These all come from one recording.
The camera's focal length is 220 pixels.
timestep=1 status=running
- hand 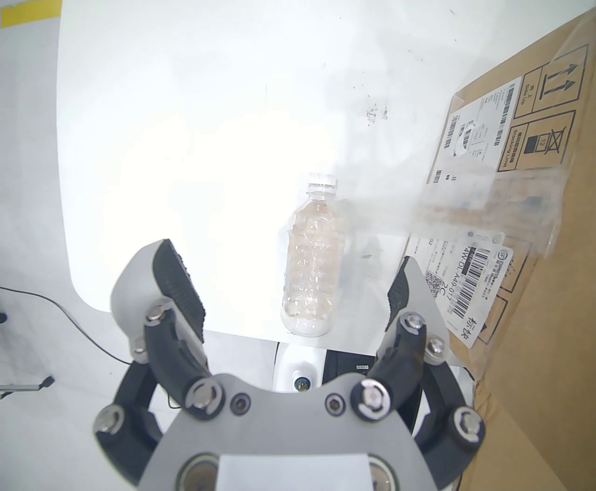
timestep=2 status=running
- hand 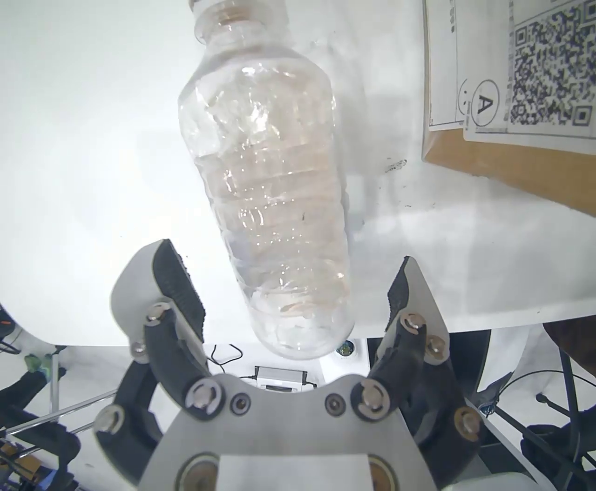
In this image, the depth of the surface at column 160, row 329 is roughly 8 cm.
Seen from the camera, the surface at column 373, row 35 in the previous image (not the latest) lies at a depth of 22 cm.
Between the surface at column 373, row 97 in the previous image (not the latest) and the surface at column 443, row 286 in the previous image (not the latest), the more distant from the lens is the surface at column 373, row 97 in the previous image (not the latest).
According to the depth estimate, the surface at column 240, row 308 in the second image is 20 cm from the camera.
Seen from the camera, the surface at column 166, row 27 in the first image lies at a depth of 23 cm.
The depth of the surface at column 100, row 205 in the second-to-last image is 29 cm.
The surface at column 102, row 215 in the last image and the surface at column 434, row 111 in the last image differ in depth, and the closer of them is the surface at column 434, row 111 in the last image.
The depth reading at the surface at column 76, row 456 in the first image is 139 cm.
